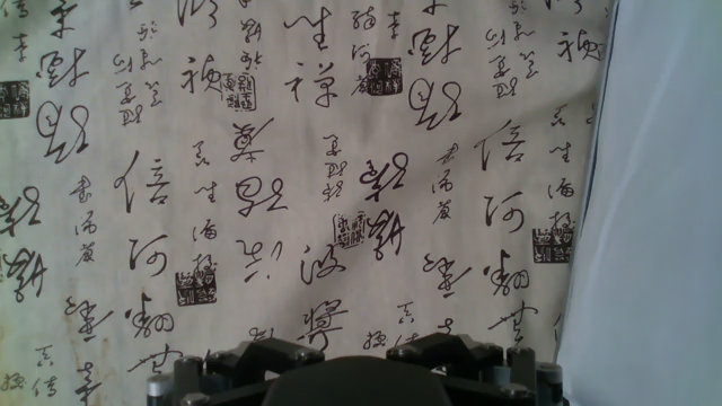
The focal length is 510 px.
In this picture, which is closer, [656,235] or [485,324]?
[656,235]

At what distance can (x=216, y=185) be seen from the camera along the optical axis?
1.336ft

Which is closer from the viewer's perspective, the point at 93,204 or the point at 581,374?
the point at 581,374

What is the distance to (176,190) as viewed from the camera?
0.408m

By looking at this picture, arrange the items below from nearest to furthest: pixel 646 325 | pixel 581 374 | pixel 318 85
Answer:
pixel 646 325, pixel 581 374, pixel 318 85

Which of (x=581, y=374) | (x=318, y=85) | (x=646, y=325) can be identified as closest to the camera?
(x=646, y=325)

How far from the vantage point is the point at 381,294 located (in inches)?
16.20

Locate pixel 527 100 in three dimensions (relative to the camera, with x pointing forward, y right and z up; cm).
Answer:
(40.4, 12.9, 7.7)

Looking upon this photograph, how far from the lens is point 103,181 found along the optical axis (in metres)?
0.407

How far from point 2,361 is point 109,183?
0.552ft

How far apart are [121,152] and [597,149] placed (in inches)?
14.33

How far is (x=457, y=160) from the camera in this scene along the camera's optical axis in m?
0.408

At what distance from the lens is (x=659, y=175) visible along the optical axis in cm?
28.7

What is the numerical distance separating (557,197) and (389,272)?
0.475 feet

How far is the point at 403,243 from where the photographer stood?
41.0 centimetres

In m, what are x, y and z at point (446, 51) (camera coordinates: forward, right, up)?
(0.404, 0.065, 0.116)

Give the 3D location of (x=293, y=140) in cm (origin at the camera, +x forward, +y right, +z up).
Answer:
(40.6, -5.6, 4.6)

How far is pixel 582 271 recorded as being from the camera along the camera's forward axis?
354 mm

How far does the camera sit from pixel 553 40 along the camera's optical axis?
1.310 feet

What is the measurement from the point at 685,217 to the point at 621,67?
0.430 ft

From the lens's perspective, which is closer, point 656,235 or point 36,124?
point 656,235

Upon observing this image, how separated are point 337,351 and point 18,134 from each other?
1.010ft

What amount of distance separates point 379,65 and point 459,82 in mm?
65
